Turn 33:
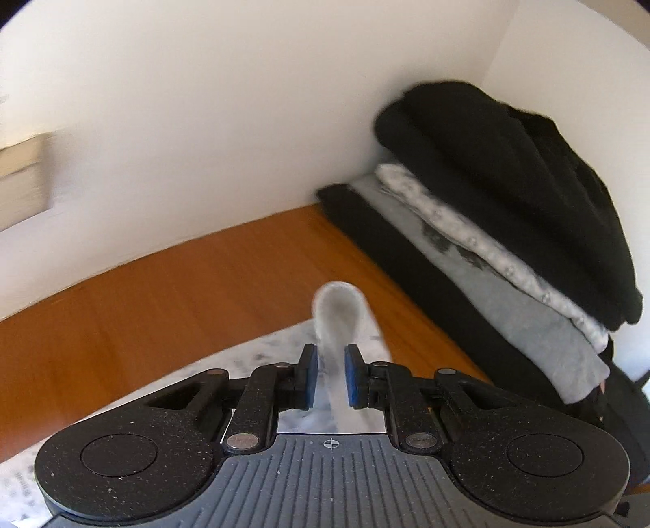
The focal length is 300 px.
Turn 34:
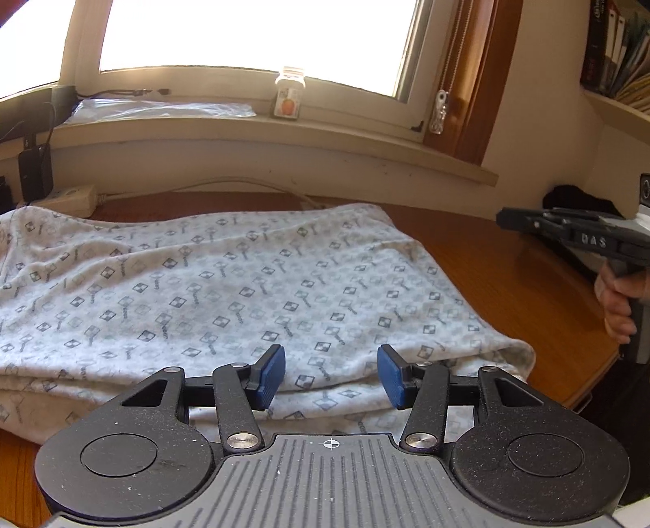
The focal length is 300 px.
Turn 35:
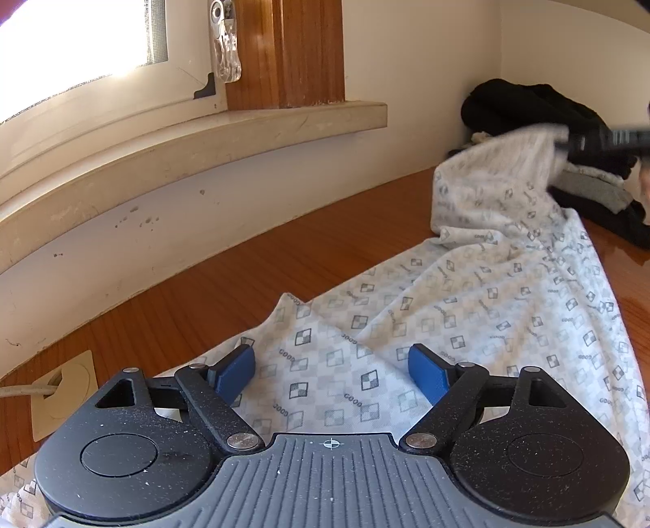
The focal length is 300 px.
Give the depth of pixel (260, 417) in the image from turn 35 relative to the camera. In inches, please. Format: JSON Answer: {"value_in": 5.3}
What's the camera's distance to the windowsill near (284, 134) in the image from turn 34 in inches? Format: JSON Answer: {"value_in": 13.9}
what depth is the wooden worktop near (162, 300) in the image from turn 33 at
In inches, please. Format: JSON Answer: {"value_in": 6.0}
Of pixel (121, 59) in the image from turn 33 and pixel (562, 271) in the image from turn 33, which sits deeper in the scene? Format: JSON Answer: {"value": "pixel (562, 271) in the image from turn 33"}
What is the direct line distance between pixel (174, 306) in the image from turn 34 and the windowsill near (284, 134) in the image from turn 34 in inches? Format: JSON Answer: {"value_in": 10.5}
